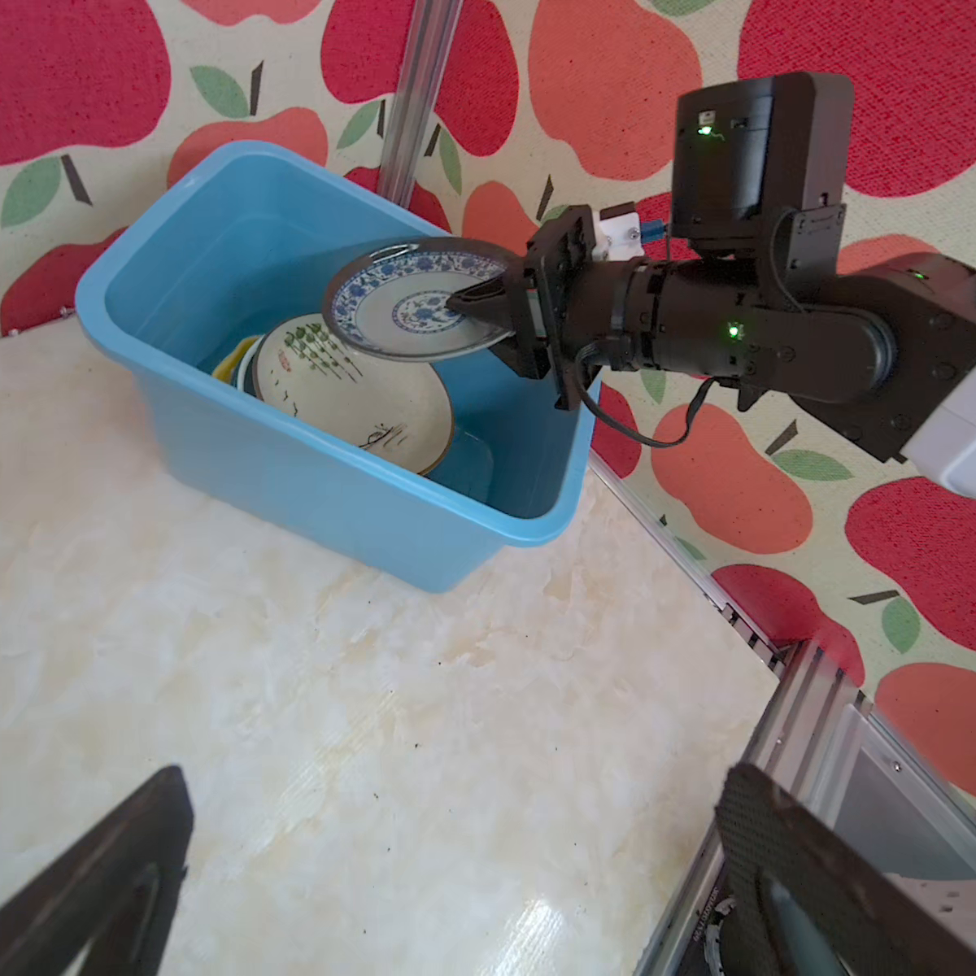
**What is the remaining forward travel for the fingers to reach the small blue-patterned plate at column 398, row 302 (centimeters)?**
I'd say 36.2 cm.

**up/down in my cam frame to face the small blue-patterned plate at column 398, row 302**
Go up to aim at the small blue-patterned plate at column 398, row 302.

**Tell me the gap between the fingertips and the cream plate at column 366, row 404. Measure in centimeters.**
I'd put it at 42.8 cm.

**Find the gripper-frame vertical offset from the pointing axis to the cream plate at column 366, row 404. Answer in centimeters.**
The TCP, moving up or down in the gripper's frame to center on the cream plate at column 366, row 404, needs to go 7.9 cm down.

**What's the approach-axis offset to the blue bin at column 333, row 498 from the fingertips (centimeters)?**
28.6 cm in the pointing direction.

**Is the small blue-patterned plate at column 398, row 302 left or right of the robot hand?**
For the small blue-patterned plate at column 398, row 302, it's left.

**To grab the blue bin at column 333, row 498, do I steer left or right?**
Left, judging by the image.

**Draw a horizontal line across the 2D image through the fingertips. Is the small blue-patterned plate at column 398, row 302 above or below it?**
In the 2D image, the small blue-patterned plate at column 398, row 302 is above the fingertips.

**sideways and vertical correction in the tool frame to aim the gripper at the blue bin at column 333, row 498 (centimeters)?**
In the end effector's frame, pointing the fingers straight at the blue bin at column 333, row 498 calls for a shift of 8.6 cm left and 10.1 cm down.

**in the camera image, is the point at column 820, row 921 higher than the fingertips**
No.

